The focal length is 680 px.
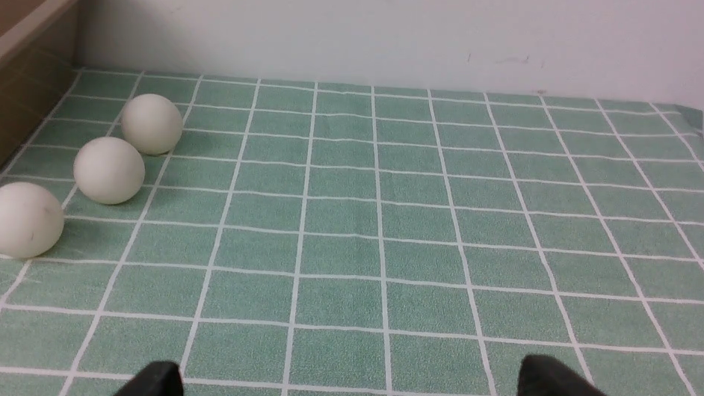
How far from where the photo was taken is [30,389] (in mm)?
286

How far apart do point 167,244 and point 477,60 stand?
32.0 cm

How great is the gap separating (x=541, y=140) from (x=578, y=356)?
23.0 cm

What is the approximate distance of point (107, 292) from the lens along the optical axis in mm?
341

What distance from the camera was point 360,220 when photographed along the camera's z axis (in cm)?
41.7

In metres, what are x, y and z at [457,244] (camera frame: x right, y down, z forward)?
(0.062, 0.028, 0.405)

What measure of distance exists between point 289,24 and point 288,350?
318 mm

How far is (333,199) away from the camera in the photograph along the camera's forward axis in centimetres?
43.4

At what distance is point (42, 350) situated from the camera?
306 mm

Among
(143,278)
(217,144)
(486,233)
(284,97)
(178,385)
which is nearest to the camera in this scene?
(178,385)

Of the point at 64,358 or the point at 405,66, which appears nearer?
the point at 64,358

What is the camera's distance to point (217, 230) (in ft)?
1.295

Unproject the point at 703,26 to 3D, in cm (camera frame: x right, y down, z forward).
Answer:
(28.2, -13.7, 56.4)

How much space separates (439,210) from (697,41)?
0.976 feet

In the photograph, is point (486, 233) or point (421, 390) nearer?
point (421, 390)

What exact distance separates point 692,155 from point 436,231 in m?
0.241

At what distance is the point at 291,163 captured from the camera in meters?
0.467

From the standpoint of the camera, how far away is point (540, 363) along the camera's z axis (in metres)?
0.110

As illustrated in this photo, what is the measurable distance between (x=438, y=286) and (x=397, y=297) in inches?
1.02

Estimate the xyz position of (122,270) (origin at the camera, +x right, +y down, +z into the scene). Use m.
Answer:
(-0.122, 0.039, 0.357)

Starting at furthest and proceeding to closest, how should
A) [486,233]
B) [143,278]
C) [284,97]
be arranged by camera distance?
1. [284,97]
2. [486,233]
3. [143,278]

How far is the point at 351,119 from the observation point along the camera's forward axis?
1.739ft

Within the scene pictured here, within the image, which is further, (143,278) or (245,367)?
(143,278)
